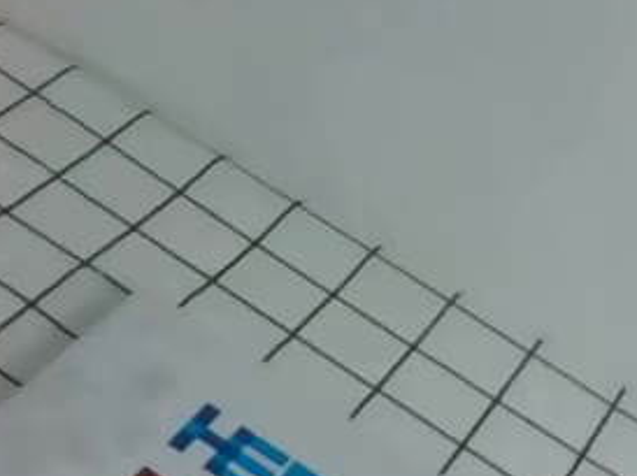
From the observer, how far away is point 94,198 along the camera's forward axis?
0.680m

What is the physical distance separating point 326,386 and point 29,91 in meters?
0.226

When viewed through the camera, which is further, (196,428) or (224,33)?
(224,33)

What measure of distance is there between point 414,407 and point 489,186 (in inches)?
4.34

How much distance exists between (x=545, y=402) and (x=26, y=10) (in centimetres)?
33.6

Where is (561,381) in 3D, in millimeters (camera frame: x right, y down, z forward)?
(118, 70, 685)

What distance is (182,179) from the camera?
2.323 ft

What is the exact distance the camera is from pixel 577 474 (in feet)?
2.116

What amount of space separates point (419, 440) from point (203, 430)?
0.104 m

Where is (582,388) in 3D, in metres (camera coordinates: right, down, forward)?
(0.128, 0.073, 0.686)

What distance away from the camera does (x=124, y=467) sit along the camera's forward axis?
0.554m

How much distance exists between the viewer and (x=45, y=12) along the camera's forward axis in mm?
745

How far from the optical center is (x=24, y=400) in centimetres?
56.5

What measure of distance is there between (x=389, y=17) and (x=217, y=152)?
0.132 meters

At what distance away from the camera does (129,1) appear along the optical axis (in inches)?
28.28

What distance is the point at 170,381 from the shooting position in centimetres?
59.8

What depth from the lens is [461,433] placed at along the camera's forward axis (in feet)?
2.105

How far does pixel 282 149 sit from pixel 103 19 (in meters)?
0.115

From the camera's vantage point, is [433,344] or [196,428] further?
[433,344]

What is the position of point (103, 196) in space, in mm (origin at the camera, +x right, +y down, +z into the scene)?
(-104, -20, 682)
